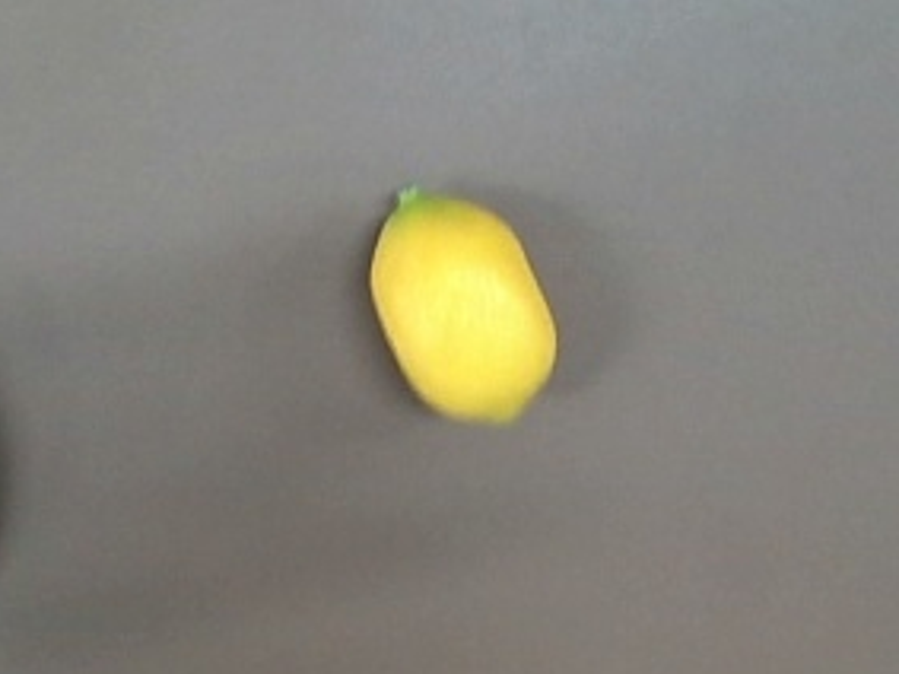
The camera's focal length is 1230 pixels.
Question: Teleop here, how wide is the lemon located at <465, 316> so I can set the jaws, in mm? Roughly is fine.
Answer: 58

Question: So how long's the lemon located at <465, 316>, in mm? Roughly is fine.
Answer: 95

